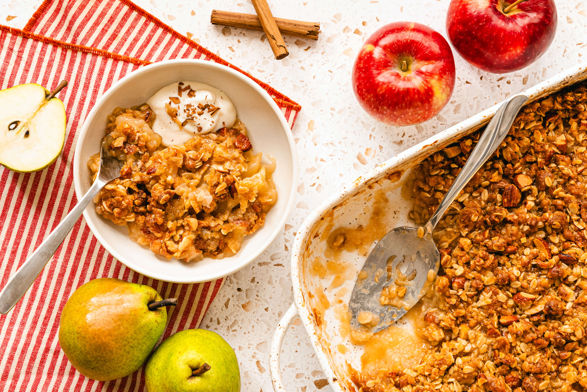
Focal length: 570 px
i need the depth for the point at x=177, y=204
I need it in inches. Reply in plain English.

Looking through the camera, the point at x=177, y=204 is about 16.4 in away.

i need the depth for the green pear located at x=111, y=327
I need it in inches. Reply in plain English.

Looking through the camera, the green pear located at x=111, y=327 is about 15.6 in away.

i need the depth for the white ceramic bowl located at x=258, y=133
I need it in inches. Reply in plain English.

Looking through the camera, the white ceramic bowl located at x=258, y=133 is about 17.3 in away.

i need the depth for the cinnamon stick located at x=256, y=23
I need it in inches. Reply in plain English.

Looking through the camera, the cinnamon stick located at x=256, y=23 is about 17.7 in away.

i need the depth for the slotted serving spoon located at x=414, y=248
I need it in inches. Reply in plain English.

Looking through the camera, the slotted serving spoon located at x=414, y=248 is about 17.2 in away.

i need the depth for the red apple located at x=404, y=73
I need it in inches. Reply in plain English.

Looking through the camera, the red apple located at x=404, y=73 is about 16.2 in away.

